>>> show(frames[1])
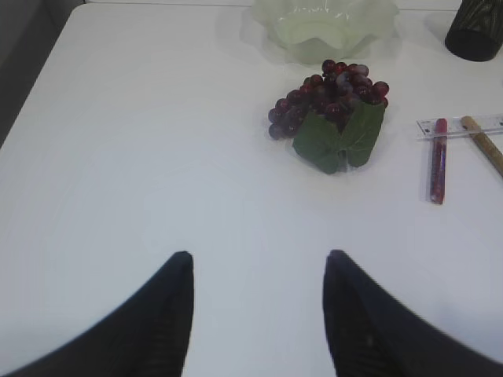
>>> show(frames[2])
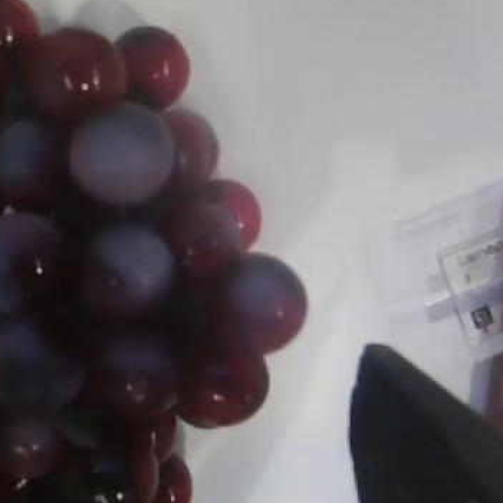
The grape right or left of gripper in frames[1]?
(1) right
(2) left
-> 1
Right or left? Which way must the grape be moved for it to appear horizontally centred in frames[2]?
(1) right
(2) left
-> 1
